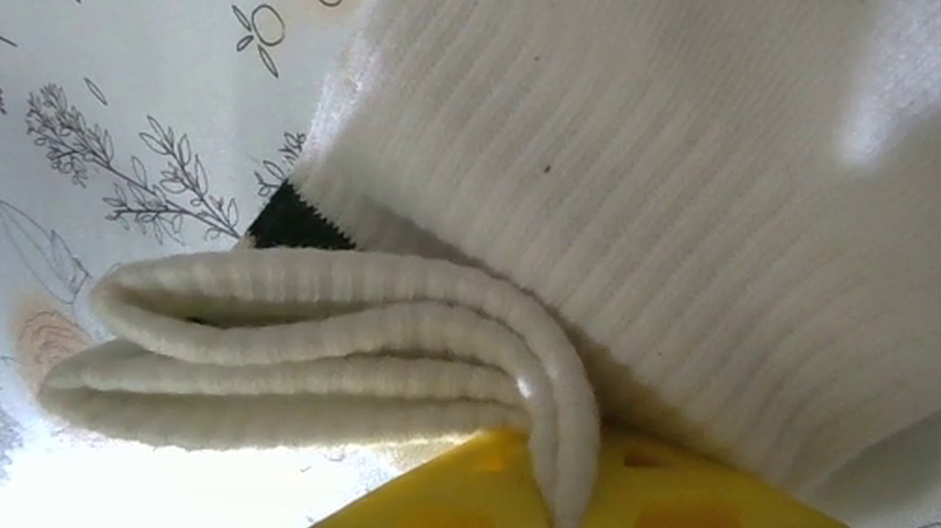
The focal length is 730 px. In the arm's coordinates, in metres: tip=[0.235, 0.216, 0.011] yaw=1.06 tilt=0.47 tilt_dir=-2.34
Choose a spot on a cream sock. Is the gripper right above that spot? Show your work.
Cream sock: at (792, 17)
Spot straight below the gripper: (582, 437)
Offset right in the picture ~ 0.023 m
Offset up in the picture ~ 0.057 m
Picture right, in the arm's axes = (cos(yaw), sin(yaw)) = (cos(1.06), sin(1.06)) = (0.489, 0.872)
Picture up, in the arm's axes = (-sin(yaw), cos(yaw)) = (-0.872, 0.489)
Move = offset right * picture right + offset up * picture up = 0.023 * (0.489, 0.872) + 0.057 * (-0.872, 0.489) = (-0.038, 0.048) m
New position = tip + move = (0.235, 0.216) + (-0.038, 0.048) = (0.197, 0.264) m
Distance to move = sqrt((-0.038)**2 + 0.048**2) = 0.061 m
Lined up (within 0.02 m)? 0.061 >= 0.02, so no
